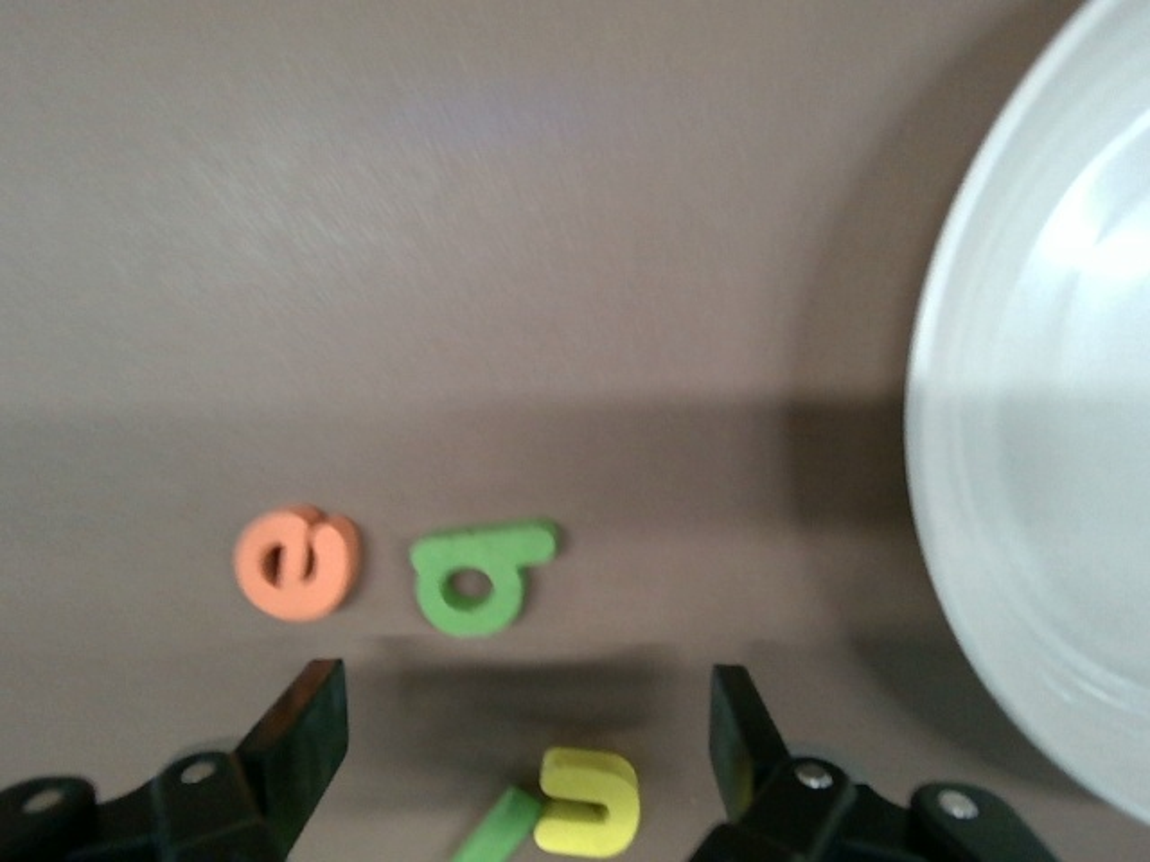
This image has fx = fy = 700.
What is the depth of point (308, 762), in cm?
13.0
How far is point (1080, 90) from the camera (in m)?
0.134
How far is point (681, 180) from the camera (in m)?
0.150
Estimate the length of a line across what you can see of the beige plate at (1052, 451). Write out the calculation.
True size ≈ 12.3 cm
Opposite edges: (1026, 76), (1026, 735)
Size in the image = 735 - 76 = 659 px
